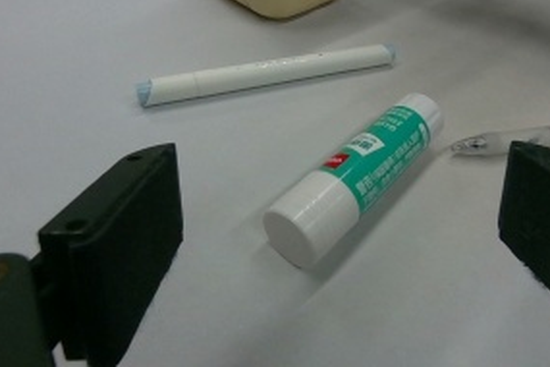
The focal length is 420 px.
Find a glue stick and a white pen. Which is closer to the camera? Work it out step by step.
Glue stick: pixel (315, 213), depth: about 14.6 cm
White pen: pixel (217, 82), depth: about 21.3 cm
Compare the depths: 14.6 < 21.3
Closer: glue stick
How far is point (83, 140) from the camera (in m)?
0.188
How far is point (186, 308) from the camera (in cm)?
14.0
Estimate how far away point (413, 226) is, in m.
0.174
